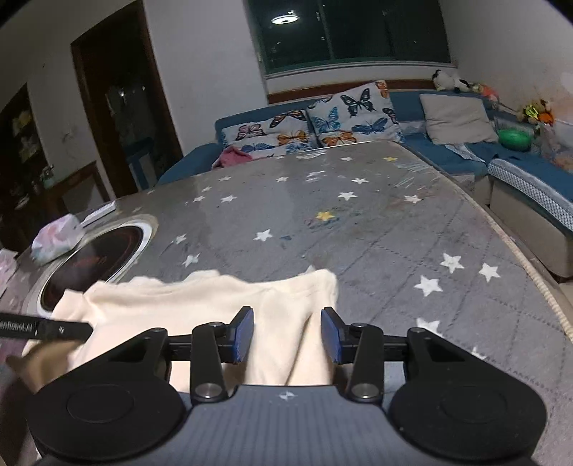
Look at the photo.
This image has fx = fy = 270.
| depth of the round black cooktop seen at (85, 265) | 36.4 cm |
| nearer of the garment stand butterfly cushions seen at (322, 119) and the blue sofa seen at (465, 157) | The blue sofa |
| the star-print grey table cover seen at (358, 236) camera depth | 26.4 cm |
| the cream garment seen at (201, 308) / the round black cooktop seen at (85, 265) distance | 33.8 cm |
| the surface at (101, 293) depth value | 22.4 cm |
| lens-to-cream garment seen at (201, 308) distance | 18.6 cm |
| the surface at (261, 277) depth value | 24.2 cm |
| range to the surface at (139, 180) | 280.4 cm |
